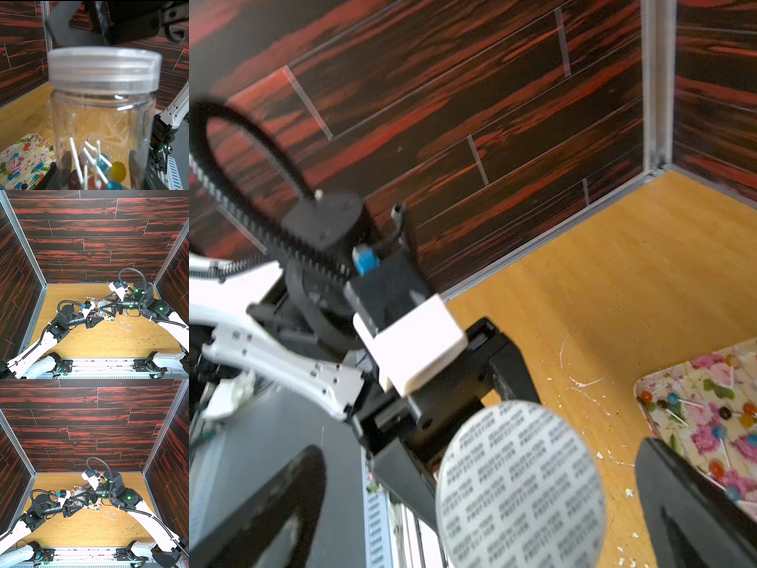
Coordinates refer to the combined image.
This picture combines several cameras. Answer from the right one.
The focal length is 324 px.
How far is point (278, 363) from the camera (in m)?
0.425
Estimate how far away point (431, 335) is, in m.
0.130
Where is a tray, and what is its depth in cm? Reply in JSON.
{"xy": [653, 385], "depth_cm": 47.5}
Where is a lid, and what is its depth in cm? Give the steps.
Location: (523, 489)
Edge pixels: (437, 483), (601, 483)
Size in the image = 601 - 437 = 164 px
True size: about 5.3 cm
Depth = focal length * true size / size in the image = 324 * 5.3 / 164 = 10.5 cm
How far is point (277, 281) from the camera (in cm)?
30.8
